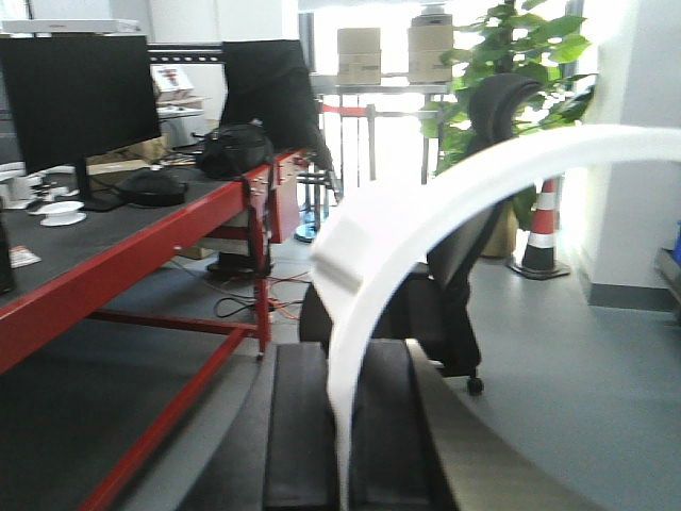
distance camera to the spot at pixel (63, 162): 137.6 centimetres
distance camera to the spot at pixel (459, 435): 7.7 centimetres
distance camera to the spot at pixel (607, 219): 217.7 centimetres
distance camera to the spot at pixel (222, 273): 281.3 centimetres
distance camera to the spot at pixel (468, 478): 6.8 centimetres
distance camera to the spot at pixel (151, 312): 247.4 centimetres
